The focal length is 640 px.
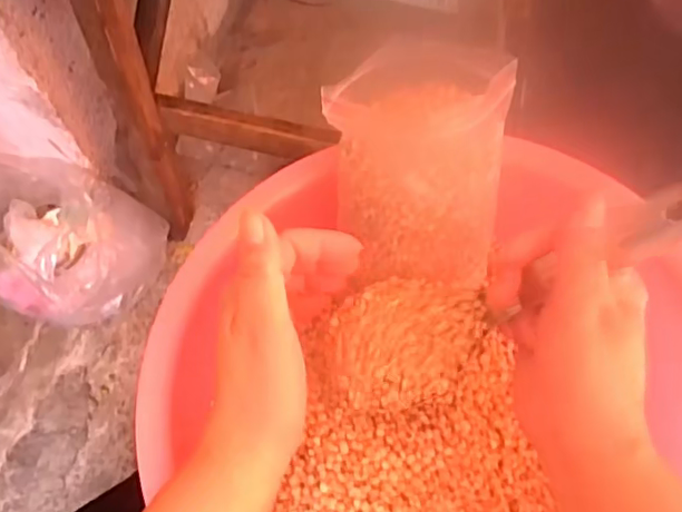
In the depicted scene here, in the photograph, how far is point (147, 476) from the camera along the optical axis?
1.070ft

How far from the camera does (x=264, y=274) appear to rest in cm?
28.9

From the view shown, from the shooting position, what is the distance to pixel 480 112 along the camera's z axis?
1.092 ft

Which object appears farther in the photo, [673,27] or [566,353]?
[673,27]

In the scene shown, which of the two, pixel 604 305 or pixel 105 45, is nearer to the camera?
pixel 604 305

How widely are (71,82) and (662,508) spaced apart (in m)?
0.76

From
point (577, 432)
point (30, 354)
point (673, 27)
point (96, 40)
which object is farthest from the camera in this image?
point (673, 27)

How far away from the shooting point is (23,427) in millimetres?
832

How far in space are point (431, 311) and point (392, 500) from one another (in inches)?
4.06

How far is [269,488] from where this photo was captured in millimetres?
280

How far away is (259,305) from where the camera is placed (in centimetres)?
28.4

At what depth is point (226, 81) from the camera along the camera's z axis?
1.12m

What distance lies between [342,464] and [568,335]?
140mm

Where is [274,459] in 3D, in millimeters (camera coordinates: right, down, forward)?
(-29, 89, 281)

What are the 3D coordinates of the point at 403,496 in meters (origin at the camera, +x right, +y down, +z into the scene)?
(0.034, 0.130, 0.345)

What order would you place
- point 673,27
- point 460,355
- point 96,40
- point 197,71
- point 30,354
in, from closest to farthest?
point 460,355
point 96,40
point 30,354
point 197,71
point 673,27

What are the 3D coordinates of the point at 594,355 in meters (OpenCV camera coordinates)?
(0.109, 0.043, 0.277)

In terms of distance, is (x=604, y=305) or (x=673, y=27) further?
(x=673, y=27)

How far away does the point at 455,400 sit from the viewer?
0.39m

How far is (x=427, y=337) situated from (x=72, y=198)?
0.64 metres

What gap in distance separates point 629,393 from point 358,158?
17.9 cm

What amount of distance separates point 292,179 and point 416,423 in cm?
16.6

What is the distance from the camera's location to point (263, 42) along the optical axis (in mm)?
1153
